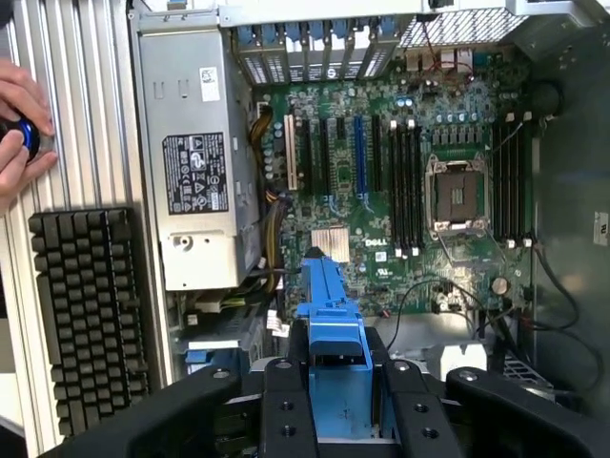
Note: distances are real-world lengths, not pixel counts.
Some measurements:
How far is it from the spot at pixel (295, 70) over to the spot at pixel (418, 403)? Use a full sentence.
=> The segment joining the spot at pixel (295, 70) and the spot at pixel (418, 403) has a length of 376 millimeters.
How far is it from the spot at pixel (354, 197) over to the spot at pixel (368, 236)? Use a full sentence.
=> The segment joining the spot at pixel (354, 197) and the spot at pixel (368, 236) has a length of 50 millimeters.
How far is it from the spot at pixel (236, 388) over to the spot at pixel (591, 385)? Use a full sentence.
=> The segment joining the spot at pixel (236, 388) and the spot at pixel (591, 385) has a length of 429 millimeters.
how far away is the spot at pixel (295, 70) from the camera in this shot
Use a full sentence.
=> The spot at pixel (295, 70) sits 396 millimeters from the camera.
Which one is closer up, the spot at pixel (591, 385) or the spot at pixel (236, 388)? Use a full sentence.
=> Between the spot at pixel (591, 385) and the spot at pixel (236, 388), the one closer to the camera is the spot at pixel (236, 388).
